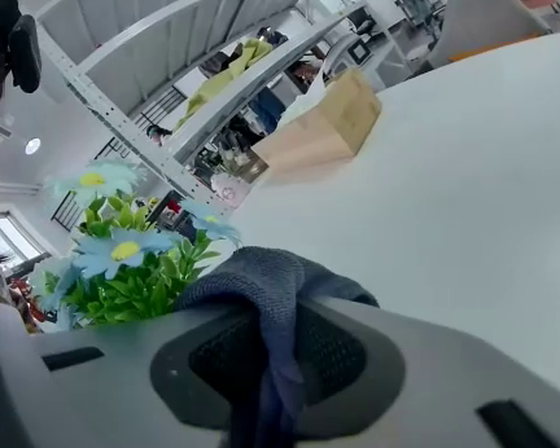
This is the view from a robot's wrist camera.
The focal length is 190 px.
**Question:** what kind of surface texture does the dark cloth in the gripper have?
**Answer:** It has a fine, woven-looking textured surface.

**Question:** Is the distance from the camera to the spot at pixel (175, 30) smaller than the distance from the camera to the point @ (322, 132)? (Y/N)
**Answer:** N

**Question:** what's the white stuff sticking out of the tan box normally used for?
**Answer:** It looks like tissue, which is normally used for wiping hands, faces or small spills.

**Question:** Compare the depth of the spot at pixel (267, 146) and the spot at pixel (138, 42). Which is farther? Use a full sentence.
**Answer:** Of the spot at pixel (267, 146) and the spot at pixel (138, 42), the one sitting further away is the spot at pixel (138, 42).

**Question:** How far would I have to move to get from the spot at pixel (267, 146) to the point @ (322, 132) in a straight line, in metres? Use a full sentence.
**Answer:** The direct distance between the spot at pixel (267, 146) and the point @ (322, 132) works out to 0.142 meters.

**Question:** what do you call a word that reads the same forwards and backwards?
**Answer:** It's called a palindrome, like "level".

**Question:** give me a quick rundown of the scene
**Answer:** A wrist or gripper camera looks out over a white tabletop, with a dark blue-grey cloth at the gripper. Artificial flowers are on the left and a tan box with white tissue sticking out is further back. Behind the table there are metal shelves with assorted items and some office chairs.

